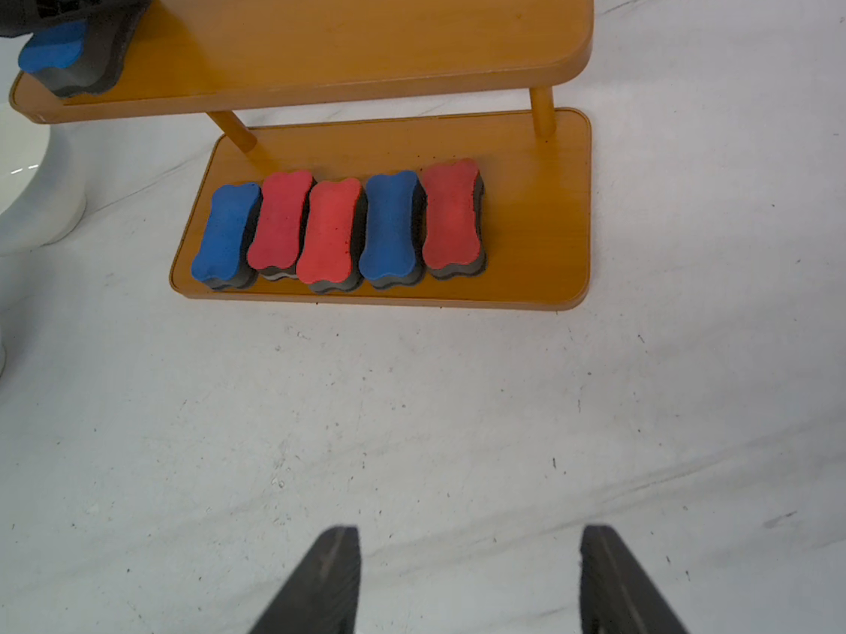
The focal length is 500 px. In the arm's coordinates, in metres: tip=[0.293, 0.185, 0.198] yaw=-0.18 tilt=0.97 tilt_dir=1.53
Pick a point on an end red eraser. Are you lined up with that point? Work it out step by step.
End red eraser: pixel (273, 252)
Where the gripper would land if lowered vertically: (543, 556)
Gap right in the image ~ -0.164 m
Gap up in the image ~ 0.163 m
Image right, in the arm's axes = (cos(yaw), sin(yaw)) = (cos(-0.18), sin(-0.18)) = (0.984, -0.179)
Image up, in the arm's axes = (-sin(yaw), cos(yaw)) = (0.179, 0.984)
Move = gap right * image right + gap up * image up = -0.164 * (0.984, -0.179) + 0.163 * (0.179, 0.984) = (-0.132, 0.190) m
Target = tip + move = (0.293, 0.185) + (-0.132, 0.190) = (0.161, 0.375) m
Distance to move = sqrt((-0.132)**2 + 0.190**2) = 0.231 m
Lined up (within 0.02 m)? 0.231 >= 0.02, so no
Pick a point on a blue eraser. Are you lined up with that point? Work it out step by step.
Blue eraser: pixel (218, 268)
Where the gripper would land if lowered vertically: (543, 556)
Gap right in the image ~ -0.202 m
Gap up in the image ~ 0.156 m
Image right, in the arm's axes = (cos(yaw), sin(yaw)) = (cos(-0.18), sin(-0.18)) = (0.984, -0.179)
Image up, in the arm's axes = (-sin(yaw), cos(yaw)) = (0.179, 0.984)
Move = gap right * image right + gap up * image up = -0.202 * (0.984, -0.179) + 0.156 * (0.179, 0.984) = (-0.171, 0.190) m
Target = tip + move = (0.293, 0.185) + (-0.171, 0.190) = (0.122, 0.375) m
Distance to move = sqrt((-0.171)**2 + 0.190**2) = 0.256 m
Lined up (within 0.02 m)? 0.256 >= 0.02, so no
